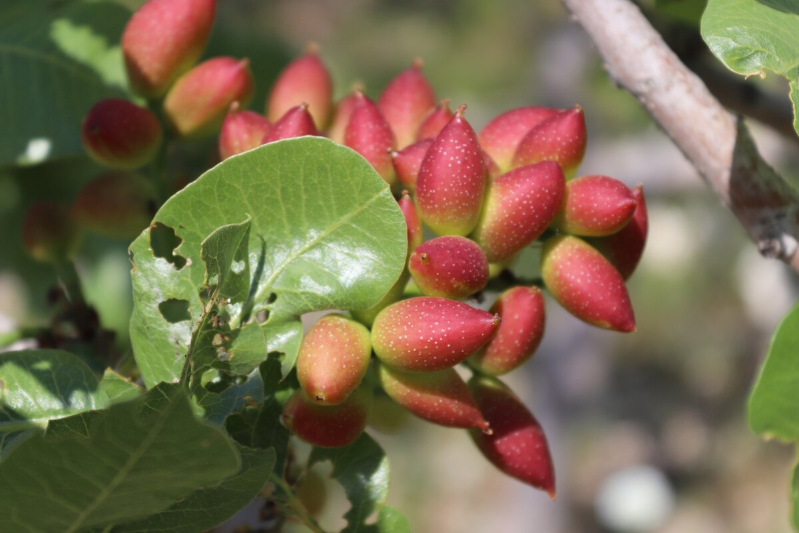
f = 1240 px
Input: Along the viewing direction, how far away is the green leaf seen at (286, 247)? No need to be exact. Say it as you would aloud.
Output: twenty-one centimetres
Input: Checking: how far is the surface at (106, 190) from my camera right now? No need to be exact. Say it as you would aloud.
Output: twenty-eight centimetres
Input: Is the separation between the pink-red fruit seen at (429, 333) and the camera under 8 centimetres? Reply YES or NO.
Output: NO
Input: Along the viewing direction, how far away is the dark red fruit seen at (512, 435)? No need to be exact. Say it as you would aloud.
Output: twenty-two centimetres
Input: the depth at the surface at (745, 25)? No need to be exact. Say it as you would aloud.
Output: twenty-one centimetres
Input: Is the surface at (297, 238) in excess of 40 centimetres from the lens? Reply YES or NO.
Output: NO
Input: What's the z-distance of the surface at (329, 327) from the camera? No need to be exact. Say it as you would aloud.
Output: twenty-one centimetres
